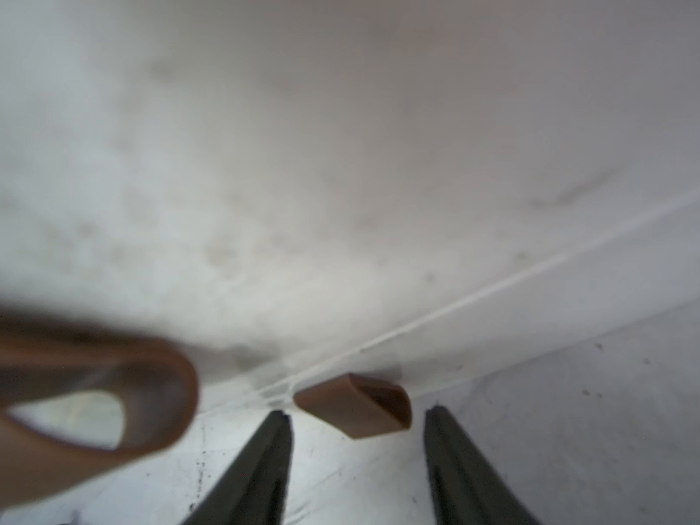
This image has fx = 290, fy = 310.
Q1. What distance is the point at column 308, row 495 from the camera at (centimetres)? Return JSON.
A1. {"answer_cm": 13.7}

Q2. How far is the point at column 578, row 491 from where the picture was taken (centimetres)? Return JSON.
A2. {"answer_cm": 8.8}

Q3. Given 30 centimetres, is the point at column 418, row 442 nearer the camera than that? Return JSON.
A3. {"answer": true}

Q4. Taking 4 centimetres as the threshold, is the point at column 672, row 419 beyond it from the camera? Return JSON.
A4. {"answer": true}

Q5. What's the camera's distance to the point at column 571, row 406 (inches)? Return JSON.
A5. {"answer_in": 3.7}

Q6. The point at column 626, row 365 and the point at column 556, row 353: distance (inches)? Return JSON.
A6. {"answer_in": 0.7}

